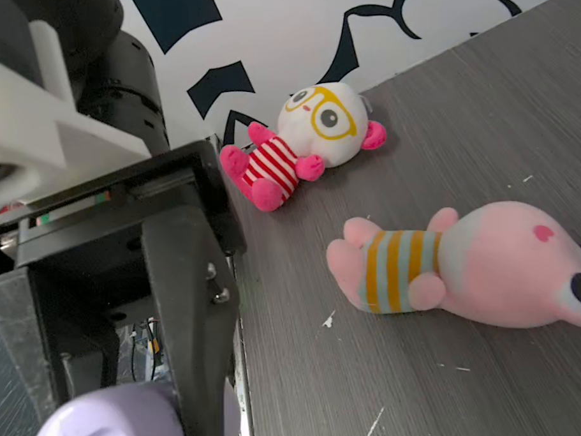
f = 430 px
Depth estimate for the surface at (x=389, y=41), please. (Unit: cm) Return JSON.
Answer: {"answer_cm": 70.6}
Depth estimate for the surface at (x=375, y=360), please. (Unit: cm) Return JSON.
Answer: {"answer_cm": 42.8}
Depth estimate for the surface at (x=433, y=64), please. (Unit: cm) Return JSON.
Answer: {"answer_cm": 64.9}
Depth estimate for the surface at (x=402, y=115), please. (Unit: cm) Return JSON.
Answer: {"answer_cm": 61.1}
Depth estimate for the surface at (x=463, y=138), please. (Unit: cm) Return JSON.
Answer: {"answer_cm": 55.2}
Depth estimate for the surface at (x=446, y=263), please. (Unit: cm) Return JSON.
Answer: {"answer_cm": 37.8}
